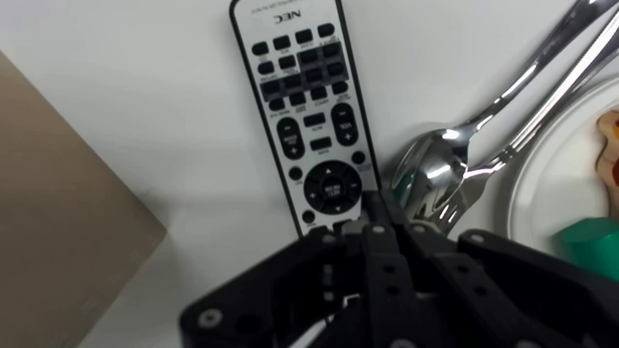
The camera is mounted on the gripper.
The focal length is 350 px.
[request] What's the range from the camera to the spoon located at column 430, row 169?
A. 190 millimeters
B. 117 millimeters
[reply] A
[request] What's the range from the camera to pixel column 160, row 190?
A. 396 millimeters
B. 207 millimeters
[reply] B
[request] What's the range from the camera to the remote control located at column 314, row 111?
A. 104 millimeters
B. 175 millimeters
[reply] B
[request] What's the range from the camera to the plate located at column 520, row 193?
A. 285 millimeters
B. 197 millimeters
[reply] B
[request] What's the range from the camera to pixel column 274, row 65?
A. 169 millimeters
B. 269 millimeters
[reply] A
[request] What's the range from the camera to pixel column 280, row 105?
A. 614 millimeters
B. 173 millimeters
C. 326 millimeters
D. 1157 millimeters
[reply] B
